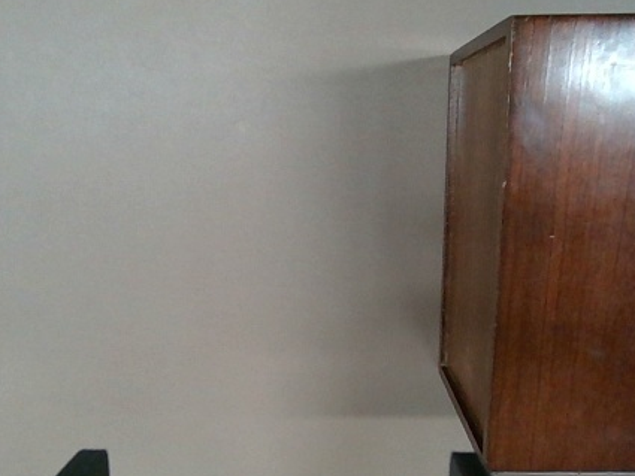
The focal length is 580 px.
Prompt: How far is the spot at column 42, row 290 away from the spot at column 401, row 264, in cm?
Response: 41 cm or so.

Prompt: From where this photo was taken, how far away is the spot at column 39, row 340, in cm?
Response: Looks like 67 cm.

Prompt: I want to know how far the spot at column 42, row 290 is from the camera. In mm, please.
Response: Around 655 mm.

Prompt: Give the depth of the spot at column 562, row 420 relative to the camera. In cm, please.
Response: The depth is 44 cm.

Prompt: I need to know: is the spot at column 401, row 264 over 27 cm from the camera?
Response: yes

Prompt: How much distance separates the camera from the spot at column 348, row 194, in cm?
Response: I'd say 63 cm.

